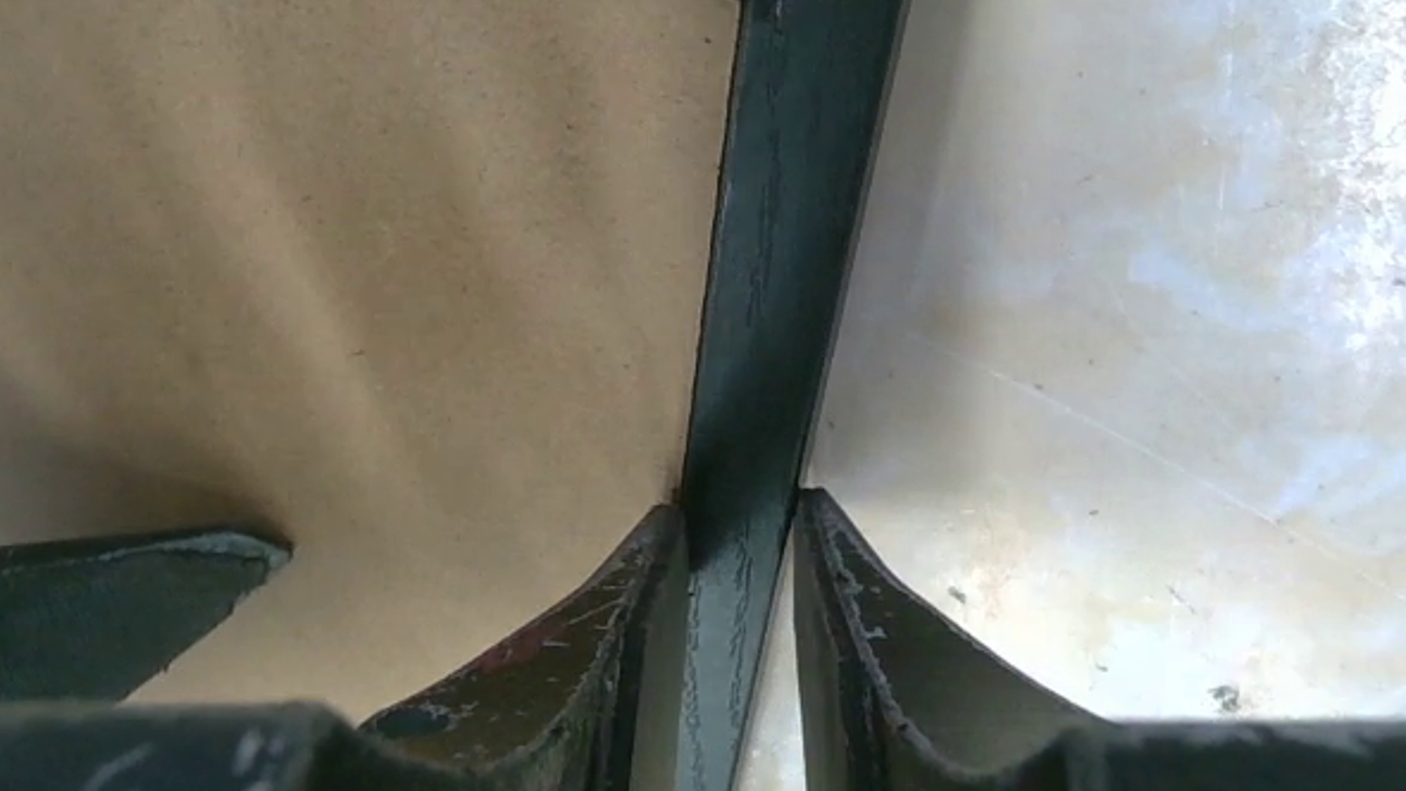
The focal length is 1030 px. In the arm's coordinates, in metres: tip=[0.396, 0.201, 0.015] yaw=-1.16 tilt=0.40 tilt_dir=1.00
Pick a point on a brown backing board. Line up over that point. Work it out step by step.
Brown backing board: pixel (234, 165)
Spot straight below the gripper: (738, 506)
Offset right in the image ~ -0.066 m
Offset up in the image ~ 0.047 m
Image right, in the arm's axes = (cos(yaw), sin(yaw)) = (cos(-1.16), sin(-1.16)) = (0.399, -0.917)
Image up, in the arm's axes = (-sin(yaw), cos(yaw)) = (0.917, 0.399)
Move = offset right * image right + offset up * image up = -0.066 * (0.399, -0.917) + 0.047 * (0.917, 0.399) = (0.017, 0.079) m
Target = tip + move = (0.396, 0.201) + (0.017, 0.079) = (0.413, 0.280) m
Length of the move = sqrt(0.017**2 + 0.079**2) = 0.081 m
Already lined up (within 0.02 m)? 0.081 >= 0.02, so no
